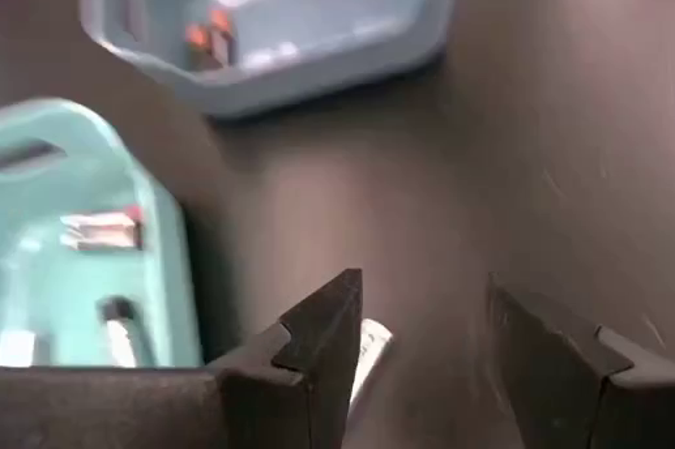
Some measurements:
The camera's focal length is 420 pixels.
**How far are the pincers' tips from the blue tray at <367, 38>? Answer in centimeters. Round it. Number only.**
12

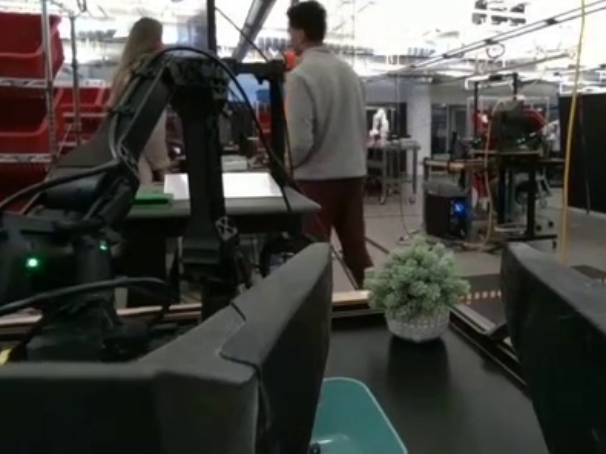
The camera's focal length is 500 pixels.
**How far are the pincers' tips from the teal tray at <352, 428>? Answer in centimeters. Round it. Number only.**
42

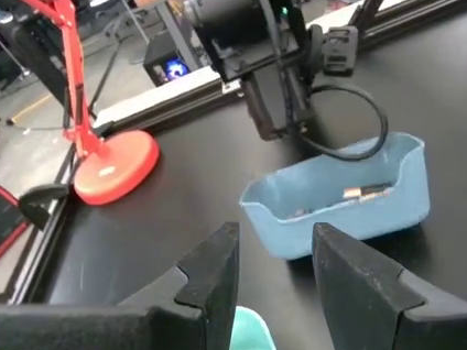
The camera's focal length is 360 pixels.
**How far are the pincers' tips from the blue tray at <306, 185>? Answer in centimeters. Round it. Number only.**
25

